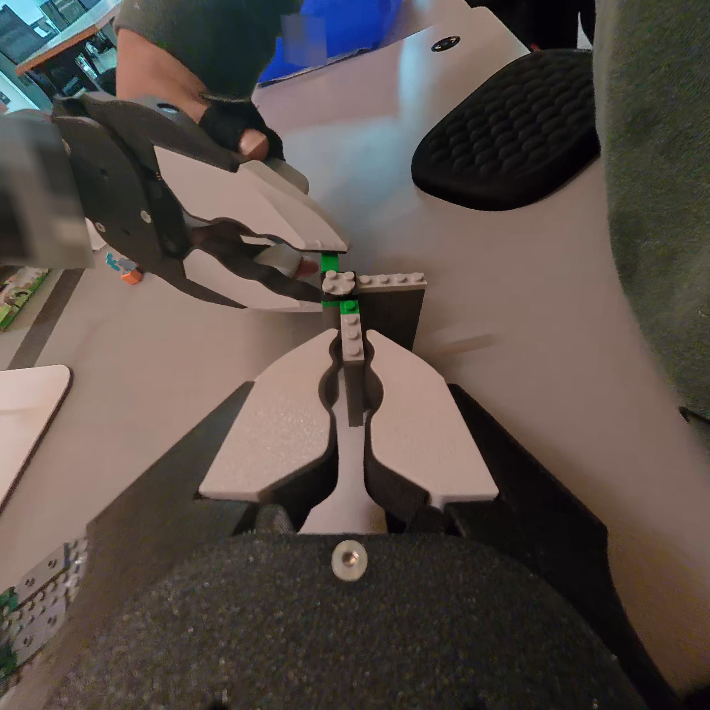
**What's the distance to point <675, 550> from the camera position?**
Roughly 11.5 cm

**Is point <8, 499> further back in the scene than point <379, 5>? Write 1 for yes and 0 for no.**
0

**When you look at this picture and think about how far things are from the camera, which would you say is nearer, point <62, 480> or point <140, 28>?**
Point <140, 28>

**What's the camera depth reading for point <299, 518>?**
Roughly 7.3 cm

